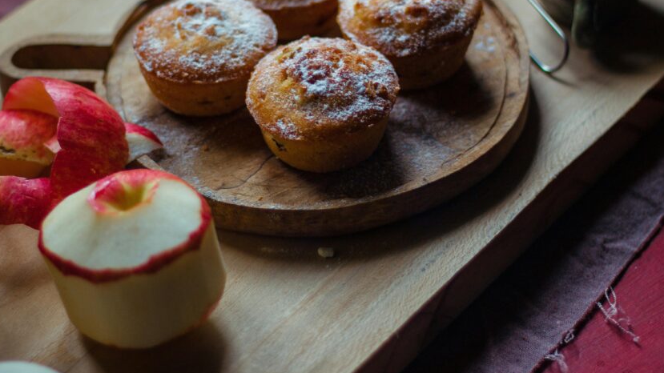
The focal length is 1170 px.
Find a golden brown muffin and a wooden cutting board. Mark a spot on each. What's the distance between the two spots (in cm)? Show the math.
Golden brown muffin: pixel (323, 102), depth ≈ 52.9 cm
Wooden cutting board: pixel (288, 194), depth ≈ 53.6 cm
Gap in the image plane ≈ 4.5 cm
Depth gap = 53.6 − 52.9 = 0.7 cm
Total distance = √(gap in the image plane² + depth gap²) = √(4.5² + 0.7²) = 4.6 cm
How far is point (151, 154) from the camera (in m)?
0.559
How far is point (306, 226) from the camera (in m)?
0.528
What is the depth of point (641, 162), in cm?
59.2
